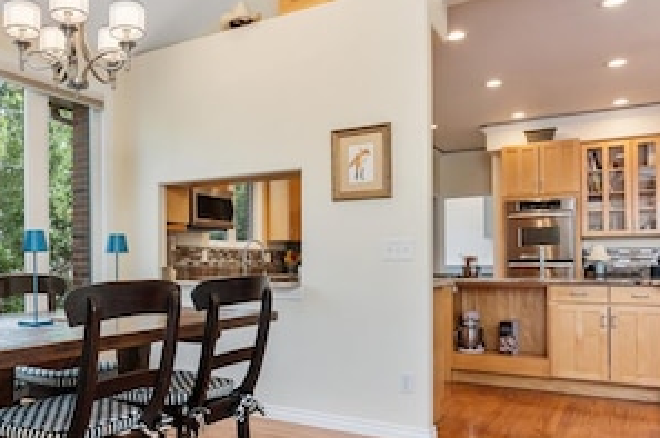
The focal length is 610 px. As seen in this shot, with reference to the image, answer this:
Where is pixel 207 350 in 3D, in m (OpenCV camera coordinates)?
(-0.47, 0.50, 2.26)

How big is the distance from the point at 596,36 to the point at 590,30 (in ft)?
0.58

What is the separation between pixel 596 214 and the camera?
748 cm

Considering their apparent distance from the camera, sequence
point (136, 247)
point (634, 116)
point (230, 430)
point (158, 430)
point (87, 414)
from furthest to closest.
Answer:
point (634, 116)
point (136, 247)
point (230, 430)
point (158, 430)
point (87, 414)

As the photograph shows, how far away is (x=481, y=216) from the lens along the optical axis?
8143 millimetres

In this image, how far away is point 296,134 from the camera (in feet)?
13.5

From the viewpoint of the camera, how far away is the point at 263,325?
101 inches

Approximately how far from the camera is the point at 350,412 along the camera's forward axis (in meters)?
3.82

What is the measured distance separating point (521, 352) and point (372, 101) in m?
2.92

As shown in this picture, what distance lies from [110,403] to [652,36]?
4983mm

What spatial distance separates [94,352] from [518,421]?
3303 mm

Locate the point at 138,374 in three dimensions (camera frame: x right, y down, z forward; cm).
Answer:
(-64, 52, 193)

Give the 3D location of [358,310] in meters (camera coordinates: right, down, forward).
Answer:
(0.14, 0.57, 3.87)

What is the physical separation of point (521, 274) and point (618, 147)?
1.64 m

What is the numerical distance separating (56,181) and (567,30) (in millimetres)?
3903

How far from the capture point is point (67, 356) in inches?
72.8

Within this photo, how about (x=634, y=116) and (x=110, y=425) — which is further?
(x=634, y=116)

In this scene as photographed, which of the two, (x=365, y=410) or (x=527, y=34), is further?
(x=527, y=34)

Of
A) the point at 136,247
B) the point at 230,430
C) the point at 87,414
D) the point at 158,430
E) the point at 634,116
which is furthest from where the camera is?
the point at 634,116

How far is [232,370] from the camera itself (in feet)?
14.0

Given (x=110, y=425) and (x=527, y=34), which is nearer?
(x=110, y=425)

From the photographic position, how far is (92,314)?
166 cm

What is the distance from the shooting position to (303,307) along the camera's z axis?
4001mm
